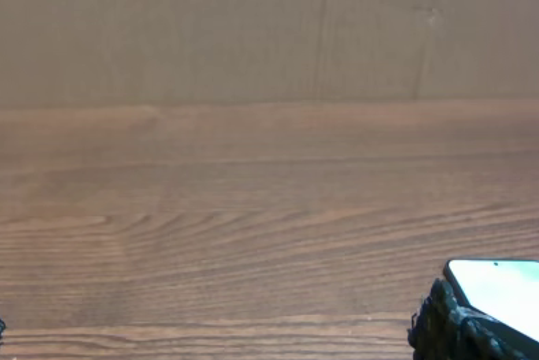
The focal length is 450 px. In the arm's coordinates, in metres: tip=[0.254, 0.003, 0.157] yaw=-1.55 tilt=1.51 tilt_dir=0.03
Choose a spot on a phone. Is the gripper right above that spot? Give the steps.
Phone: at (516, 290)
Going straight down, the gripper lands: below the picture
Offset right in the picture ≈ 0.212 m
Offset up in the picture ≈ 0.158 m
Picture right, in the arm's axes = (cos(yaw), sin(yaw)) = (cos(-1.55), sin(-1.55)) = (0.021, -1.000)
Picture up, in the arm's axes = (-sin(yaw), cos(yaw)) = (1.000, 0.021)
Move = offset right × picture right + offset up × picture up = 0.212 × (0.021, -1.000) + 0.158 × (1.000, 0.021) = (0.162, -0.209) m
Goal = tip + move = (0.254, 0.003) + (0.162, -0.209) = (0.416, -0.206) m
Distance to move = √(0.162² + (-0.209)²) = 0.264 m
Lined up (within 0.02 m)? 0.264 ≥ 0.02, so no
